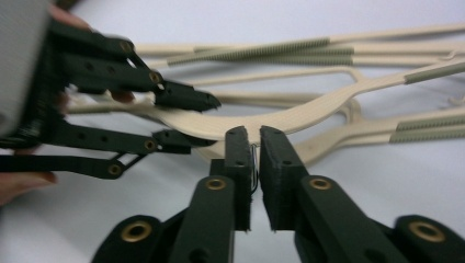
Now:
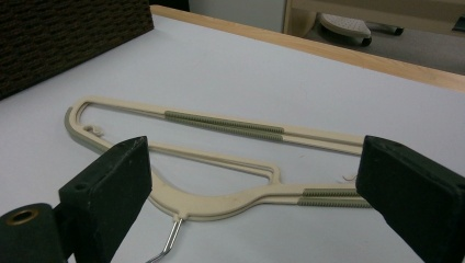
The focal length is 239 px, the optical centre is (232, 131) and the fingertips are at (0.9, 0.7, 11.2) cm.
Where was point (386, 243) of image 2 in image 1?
out of view
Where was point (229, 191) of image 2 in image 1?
[300, 138]
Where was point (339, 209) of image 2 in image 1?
[446, 142]
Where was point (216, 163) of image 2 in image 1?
[274, 105]
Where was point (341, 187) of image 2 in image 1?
[448, 115]
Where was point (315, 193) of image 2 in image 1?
[413, 126]
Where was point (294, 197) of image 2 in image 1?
[384, 135]
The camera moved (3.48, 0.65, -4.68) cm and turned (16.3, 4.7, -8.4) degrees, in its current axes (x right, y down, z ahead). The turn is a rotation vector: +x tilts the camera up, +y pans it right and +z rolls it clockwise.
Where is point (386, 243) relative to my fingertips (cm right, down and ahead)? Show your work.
In image 1: out of view, so can't triangulate
Depth: about 19.1 cm
Right of the camera: about 12.5 cm
Down from the camera: about 9.1 cm
From the fingertips = (right, down, depth) - fingertips = (12.5, 9.1, 19.1) - (0.9, 0.7, 11.2) = (11.6, 8.4, 7.9) cm
Between the fingers? no
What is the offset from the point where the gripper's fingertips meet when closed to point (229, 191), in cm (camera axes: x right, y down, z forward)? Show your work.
In image 1: (300, 138)
Lens distortion: small
With the camera's turn undone = (300, 138) rotated by (-16.3, -4.7, 8.4) degrees = (275, 217)
Shift in x = 275 - 229 = 46 px
Pixels from centre = 275 - 232 = 43 px
Depth = (focal length * move right - pixels from centre * move ahead) / shift = (239 * 3.48 - 43 * (-4.68)) / 46 = (831.72 - (-201.24)) / 46 = 1032.96 / 46 = 22.5 cm
Right of the camera = (x - centre x) * depth / focal length = (229 - 232) * 22.5 / 239 = -0.3 cm
Down from the camera = (y - centre y) * depth / focal length = (191 - 131) * 22.5 / 239 = 5.6 cm
From the fingertips = (right, down, depth) - fingertips = (-0.3, 5.6, 22.5) - (0.9, 0.7, 11.2) = (-1.2, 4.9, 11.3) cm
Between the fingers? no
